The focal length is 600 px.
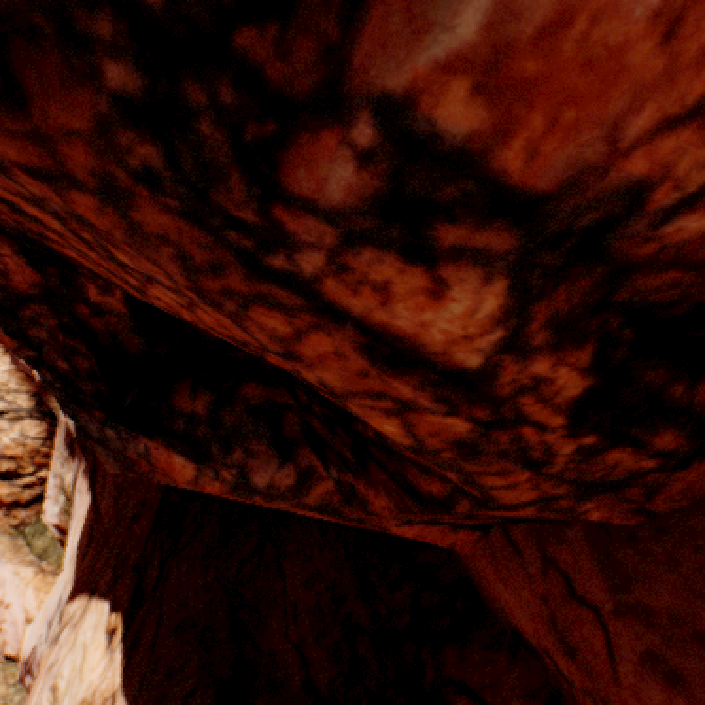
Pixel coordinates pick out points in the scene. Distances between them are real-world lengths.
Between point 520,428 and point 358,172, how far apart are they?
2.11 m

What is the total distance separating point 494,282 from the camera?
295 centimetres

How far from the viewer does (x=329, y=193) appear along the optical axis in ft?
8.92

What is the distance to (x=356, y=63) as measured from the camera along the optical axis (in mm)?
2324

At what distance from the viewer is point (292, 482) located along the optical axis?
6.50 m

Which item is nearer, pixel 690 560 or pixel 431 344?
pixel 431 344

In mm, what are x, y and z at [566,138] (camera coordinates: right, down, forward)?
(852, -861, 2424)

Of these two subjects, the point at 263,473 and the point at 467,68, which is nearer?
the point at 467,68

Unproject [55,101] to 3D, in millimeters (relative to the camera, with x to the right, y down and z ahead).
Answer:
(-1368, -1159, 2690)

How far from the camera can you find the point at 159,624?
11.1 meters

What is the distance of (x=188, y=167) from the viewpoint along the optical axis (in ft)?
9.11

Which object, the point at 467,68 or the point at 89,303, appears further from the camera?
the point at 89,303

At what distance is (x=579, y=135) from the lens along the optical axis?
241 cm

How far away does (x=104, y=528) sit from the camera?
15617mm

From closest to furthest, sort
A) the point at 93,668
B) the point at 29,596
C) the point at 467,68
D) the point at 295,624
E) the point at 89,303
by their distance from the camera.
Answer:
the point at 467,68
the point at 89,303
the point at 295,624
the point at 93,668
the point at 29,596

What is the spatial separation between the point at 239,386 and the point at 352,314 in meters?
3.50

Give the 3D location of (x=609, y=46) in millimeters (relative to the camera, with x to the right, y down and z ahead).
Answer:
(936, -1123, 2201)

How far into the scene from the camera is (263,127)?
8.45 feet

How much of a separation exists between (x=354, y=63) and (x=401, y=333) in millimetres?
1485

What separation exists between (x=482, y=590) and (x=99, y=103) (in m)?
7.10

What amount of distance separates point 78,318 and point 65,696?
1012 cm

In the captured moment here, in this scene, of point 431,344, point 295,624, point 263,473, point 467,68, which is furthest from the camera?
point 295,624

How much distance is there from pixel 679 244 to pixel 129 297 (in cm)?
486
